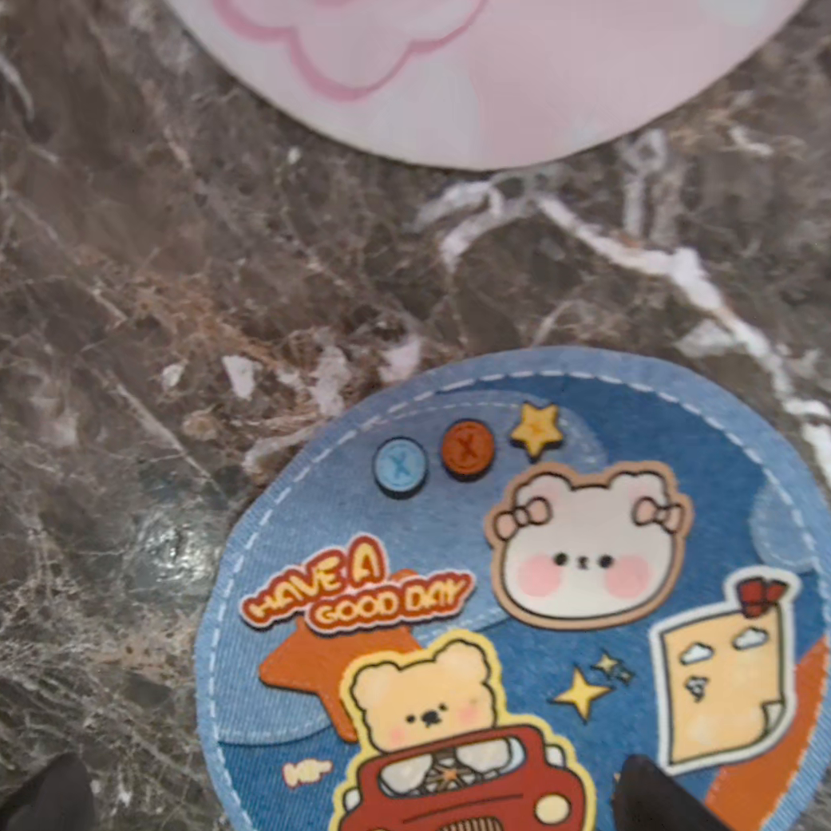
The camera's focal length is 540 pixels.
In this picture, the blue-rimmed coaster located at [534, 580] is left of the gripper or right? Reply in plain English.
The blue-rimmed coaster located at [534, 580] lies to the gripper's right.
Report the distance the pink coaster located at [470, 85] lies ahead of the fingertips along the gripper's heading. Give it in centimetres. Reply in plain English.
Moving straight along its axis, the tool tip reaches the level of the pink coaster located at [470, 85] after 7.9 centimetres.
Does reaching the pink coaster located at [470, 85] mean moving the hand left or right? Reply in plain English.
To line up with the pink coaster located at [470, 85], the gripper must shift right.
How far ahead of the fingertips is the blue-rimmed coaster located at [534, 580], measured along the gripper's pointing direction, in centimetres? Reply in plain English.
For the fingertips to be even with the blue-rimmed coaster located at [534, 580], the arm must advance 5.5 centimetres.
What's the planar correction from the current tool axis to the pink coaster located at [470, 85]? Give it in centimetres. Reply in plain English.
The sideways and vertical offset from the gripper's axis to the pink coaster located at [470, 85] is 2.6 centimetres right and 10.7 centimetres up.
